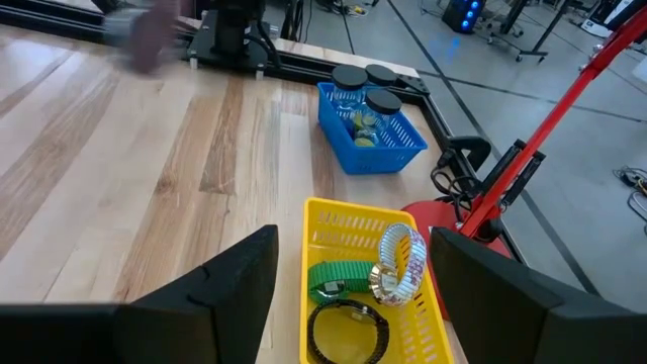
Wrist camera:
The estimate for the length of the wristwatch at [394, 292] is 7 centimetres.
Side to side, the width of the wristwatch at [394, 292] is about 4 centimetres.
